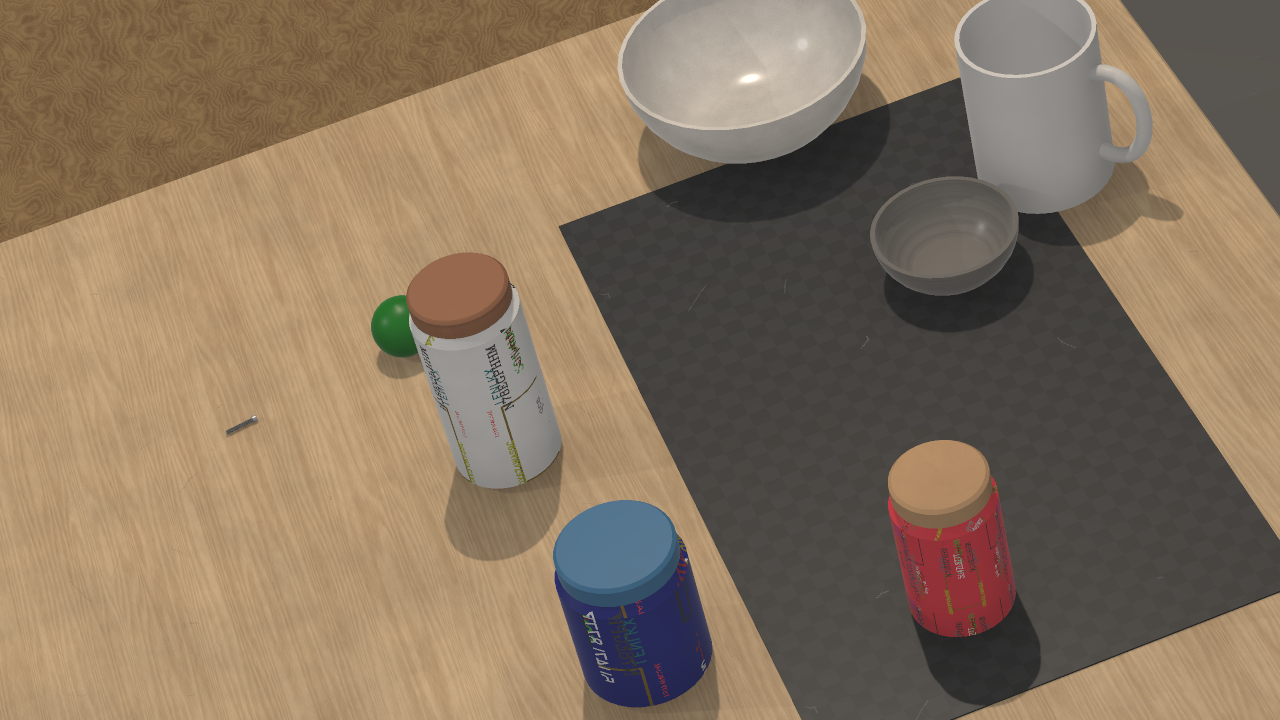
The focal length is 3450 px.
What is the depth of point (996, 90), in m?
2.124
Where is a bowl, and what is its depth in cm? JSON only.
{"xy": [742, 73], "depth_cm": 233.4}
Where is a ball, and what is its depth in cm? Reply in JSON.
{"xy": [393, 328], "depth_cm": 218.2}
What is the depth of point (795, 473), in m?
2.067
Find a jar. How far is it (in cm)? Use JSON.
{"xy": [483, 370], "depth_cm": 203.1}
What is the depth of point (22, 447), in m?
2.220
